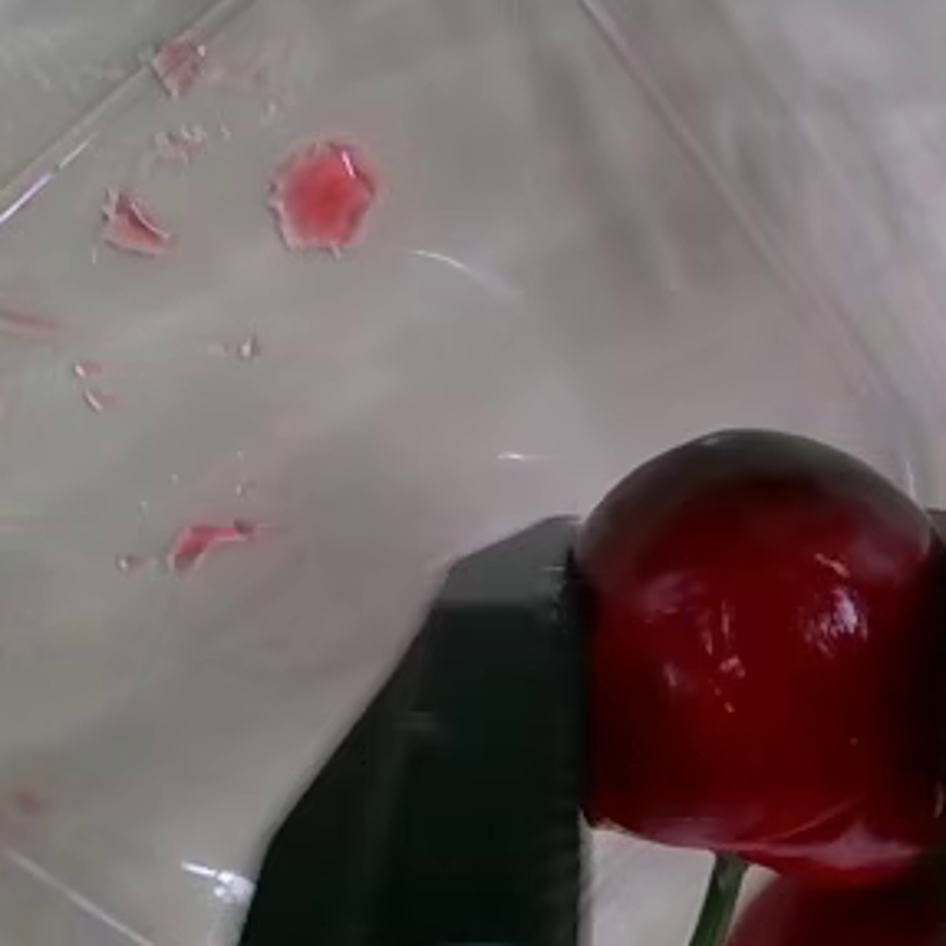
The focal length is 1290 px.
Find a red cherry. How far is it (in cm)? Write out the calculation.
Location: (766, 697)
Endpoints: (752, 432), (769, 863)
Apparent size = sqrt((769 - 752)^2 + (863 - 432)^2) = 431 px
Real size ≈ 3.0 cm
Distance from the camera = focal length * real size / apparent size = 1290 * 3.0 / 431 = 9.0 cm
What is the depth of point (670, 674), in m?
0.09
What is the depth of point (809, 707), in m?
0.09
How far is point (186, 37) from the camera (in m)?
0.11
